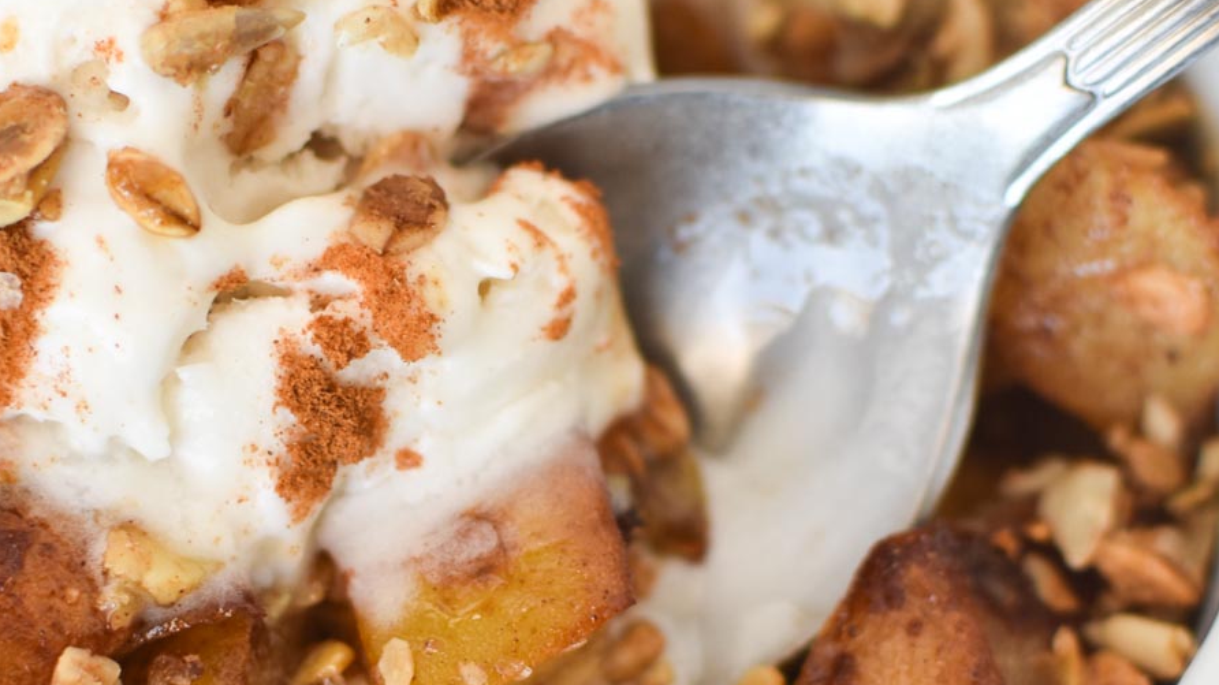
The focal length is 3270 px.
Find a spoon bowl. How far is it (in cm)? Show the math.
Position in the image: (793, 327)
Edge pixels: (793, 86), (793, 647)
Size in the image = 647 - 86 = 561 px
True size ~ 3.7 cm
Depth = focal length * true size / size in the image = 3270 * 3.7 / 561 = 21.6 cm
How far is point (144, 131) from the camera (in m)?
0.194
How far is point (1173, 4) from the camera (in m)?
0.202
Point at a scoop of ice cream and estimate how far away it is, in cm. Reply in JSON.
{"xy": [245, 157], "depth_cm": 20.3}
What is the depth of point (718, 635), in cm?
21.4
